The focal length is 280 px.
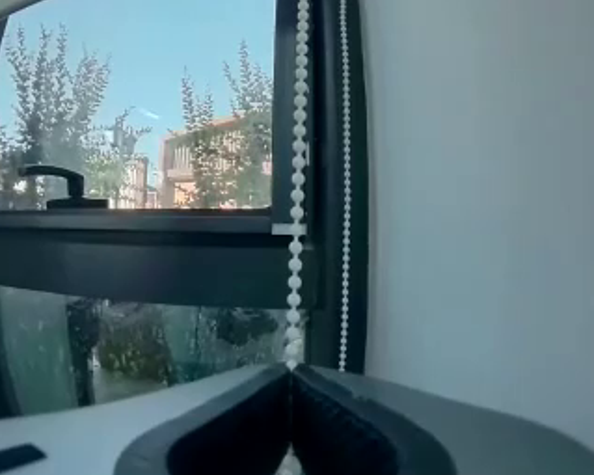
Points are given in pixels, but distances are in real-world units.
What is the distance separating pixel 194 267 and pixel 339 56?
240 millimetres

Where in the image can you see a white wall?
[591, 170]

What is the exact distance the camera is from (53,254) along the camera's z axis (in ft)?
0.864

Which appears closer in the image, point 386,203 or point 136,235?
point 386,203

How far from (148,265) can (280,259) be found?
5.39 inches

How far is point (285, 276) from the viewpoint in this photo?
0.894 ft

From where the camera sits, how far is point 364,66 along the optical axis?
22.0cm

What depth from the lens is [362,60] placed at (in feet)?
0.720

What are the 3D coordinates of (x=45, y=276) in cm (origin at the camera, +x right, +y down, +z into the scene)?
(-29.6, 4.8, 26.5)

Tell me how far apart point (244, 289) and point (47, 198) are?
0.370 m

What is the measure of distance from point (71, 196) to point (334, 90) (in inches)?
15.86

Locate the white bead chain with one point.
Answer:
(297,133)

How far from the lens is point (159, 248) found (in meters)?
0.268

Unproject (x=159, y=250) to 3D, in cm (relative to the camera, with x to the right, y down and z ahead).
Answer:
(-14.0, 1.4, 26.8)

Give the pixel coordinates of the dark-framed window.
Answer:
(127, 263)

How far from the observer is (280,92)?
0.257 m

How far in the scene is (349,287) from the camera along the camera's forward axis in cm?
22.0

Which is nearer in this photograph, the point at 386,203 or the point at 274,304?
the point at 386,203

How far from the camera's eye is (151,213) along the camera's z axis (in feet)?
0.865
